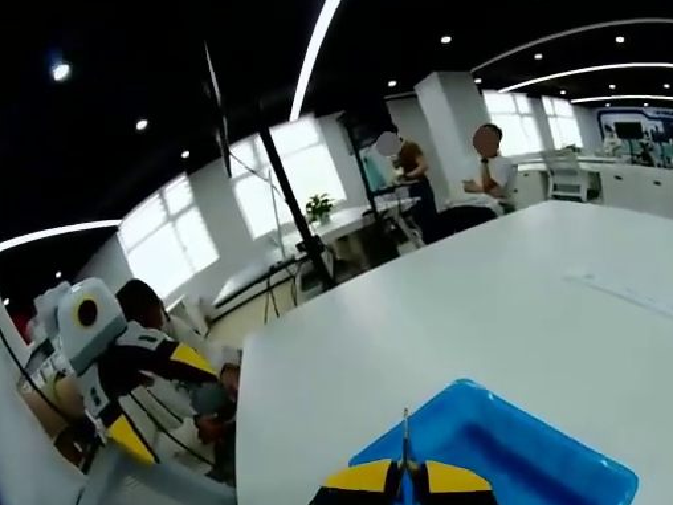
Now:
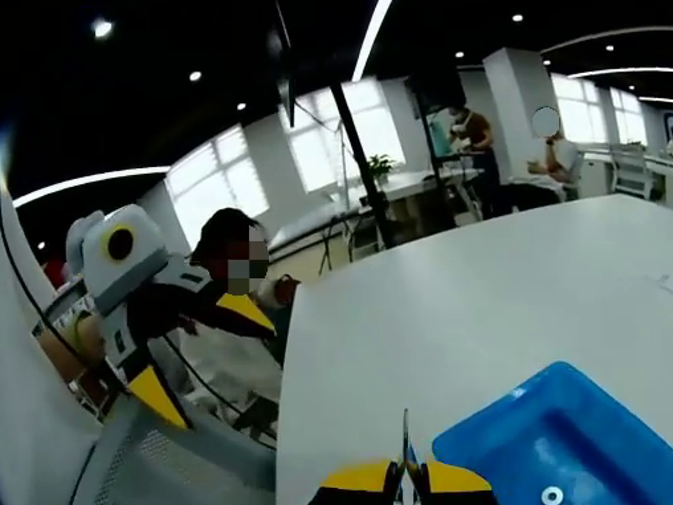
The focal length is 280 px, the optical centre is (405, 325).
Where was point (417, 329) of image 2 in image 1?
[348, 365]
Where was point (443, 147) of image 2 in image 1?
[378, 181]
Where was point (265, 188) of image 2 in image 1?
[213, 238]
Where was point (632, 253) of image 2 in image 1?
[556, 258]
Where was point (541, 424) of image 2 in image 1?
[458, 433]
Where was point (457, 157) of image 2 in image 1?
[392, 188]
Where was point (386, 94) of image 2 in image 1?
[323, 131]
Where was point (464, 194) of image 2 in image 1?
[403, 224]
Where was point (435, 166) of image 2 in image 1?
[371, 200]
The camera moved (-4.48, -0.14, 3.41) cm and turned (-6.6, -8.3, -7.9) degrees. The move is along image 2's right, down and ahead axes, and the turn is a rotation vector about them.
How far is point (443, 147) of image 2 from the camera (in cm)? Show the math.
In image 1: (378, 181)
Lens distortion: too large to triangulate
Estimated depth ≈ 152.9 cm
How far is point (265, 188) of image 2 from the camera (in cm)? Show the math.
In image 1: (213, 238)
Lens distortion: too large to triangulate
Estimated depth ≈ 337.4 cm
